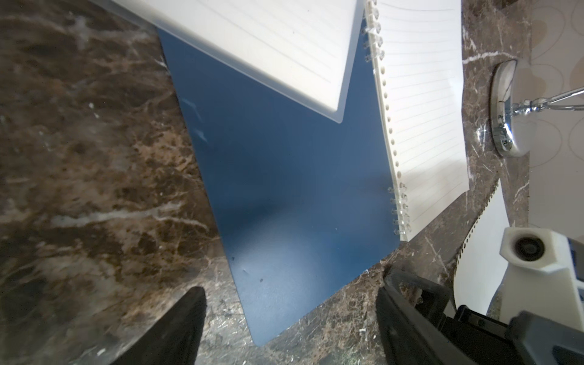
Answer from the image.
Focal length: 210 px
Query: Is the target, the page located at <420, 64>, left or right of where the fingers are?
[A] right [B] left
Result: A
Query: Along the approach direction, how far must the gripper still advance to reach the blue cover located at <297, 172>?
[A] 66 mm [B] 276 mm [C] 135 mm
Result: A
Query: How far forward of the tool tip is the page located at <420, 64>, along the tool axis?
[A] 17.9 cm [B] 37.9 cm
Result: A
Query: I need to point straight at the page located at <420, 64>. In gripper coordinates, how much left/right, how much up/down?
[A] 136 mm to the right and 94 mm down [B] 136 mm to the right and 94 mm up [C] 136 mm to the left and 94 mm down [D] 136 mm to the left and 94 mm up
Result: B
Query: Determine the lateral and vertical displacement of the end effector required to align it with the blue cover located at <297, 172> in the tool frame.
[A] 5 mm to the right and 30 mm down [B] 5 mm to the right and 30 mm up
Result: B
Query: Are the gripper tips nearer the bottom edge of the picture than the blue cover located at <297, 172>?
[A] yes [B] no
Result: A
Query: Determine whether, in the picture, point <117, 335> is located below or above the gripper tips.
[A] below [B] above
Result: A
